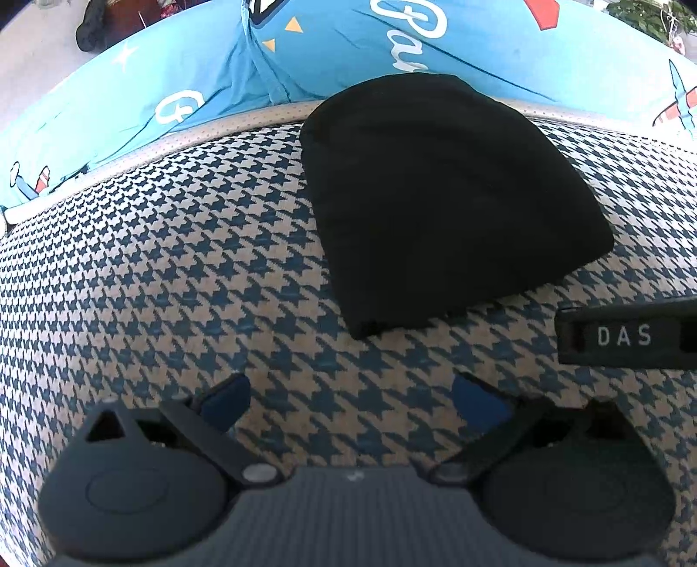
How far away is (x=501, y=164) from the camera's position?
0.175 metres

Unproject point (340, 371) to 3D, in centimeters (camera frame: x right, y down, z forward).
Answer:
(-0.8, 3.7, 16.8)

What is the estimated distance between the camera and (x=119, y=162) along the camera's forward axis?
325 mm

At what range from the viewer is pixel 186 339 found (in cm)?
18.6

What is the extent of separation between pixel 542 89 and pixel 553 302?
1.006ft

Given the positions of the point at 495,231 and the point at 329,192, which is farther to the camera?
the point at 329,192

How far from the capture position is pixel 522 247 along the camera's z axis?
0.161 metres

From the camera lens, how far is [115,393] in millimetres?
169

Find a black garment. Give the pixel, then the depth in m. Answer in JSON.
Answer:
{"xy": [444, 196], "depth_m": 0.180}

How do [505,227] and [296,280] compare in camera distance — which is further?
[296,280]

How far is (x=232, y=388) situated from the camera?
0.123 meters

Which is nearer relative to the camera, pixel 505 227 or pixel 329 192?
pixel 505 227

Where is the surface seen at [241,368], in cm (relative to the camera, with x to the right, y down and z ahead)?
(-6.4, 3.8, 17.1)

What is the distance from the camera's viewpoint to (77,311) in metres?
0.211

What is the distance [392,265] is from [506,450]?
0.412 feet

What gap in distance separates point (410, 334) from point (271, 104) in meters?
0.312

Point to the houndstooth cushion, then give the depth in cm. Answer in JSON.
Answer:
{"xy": [165, 261], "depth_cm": 22.2}

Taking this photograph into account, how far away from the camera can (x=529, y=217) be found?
0.531 feet

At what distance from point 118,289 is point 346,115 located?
23.2 cm
